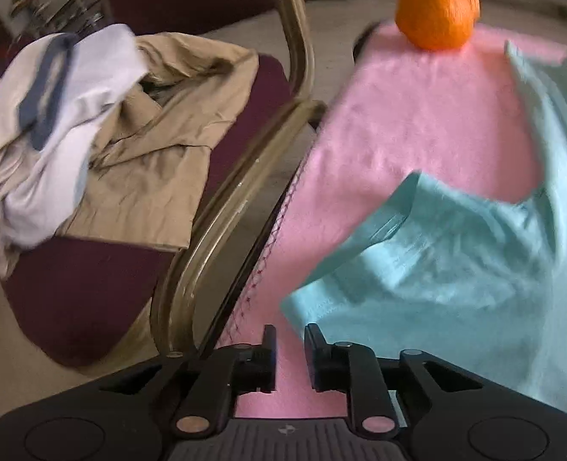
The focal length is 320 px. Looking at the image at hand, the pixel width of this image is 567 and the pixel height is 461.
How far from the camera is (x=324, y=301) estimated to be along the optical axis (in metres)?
0.173

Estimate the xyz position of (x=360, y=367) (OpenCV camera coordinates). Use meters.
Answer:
(0.023, 0.039, 0.084)

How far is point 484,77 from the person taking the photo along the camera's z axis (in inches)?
10.23

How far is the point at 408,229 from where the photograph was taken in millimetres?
181

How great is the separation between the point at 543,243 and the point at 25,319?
378 mm

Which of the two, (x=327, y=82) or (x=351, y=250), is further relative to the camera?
(x=327, y=82)

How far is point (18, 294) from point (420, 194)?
0.313 meters

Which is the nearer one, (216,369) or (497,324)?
(216,369)

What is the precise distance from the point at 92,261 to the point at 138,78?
13.9 centimetres

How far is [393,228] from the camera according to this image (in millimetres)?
186

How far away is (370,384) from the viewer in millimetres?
74

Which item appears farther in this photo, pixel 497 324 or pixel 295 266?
pixel 295 266

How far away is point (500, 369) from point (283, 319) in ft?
0.417

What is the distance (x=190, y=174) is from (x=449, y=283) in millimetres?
174

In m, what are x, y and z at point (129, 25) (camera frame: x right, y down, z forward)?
(-0.244, -0.332, 0.385)

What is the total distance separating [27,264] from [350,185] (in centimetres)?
26.4

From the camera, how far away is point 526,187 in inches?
7.10

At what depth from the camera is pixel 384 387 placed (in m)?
0.072

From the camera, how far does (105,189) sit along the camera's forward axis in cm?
21.3

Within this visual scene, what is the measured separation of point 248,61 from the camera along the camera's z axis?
0.247 m

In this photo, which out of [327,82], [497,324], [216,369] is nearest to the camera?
[216,369]

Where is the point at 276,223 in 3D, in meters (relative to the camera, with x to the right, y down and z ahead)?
(-0.005, -0.005, 0.223)

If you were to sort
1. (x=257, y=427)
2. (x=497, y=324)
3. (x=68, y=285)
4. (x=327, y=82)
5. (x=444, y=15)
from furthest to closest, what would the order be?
(x=327, y=82) > (x=444, y=15) > (x=68, y=285) > (x=497, y=324) > (x=257, y=427)
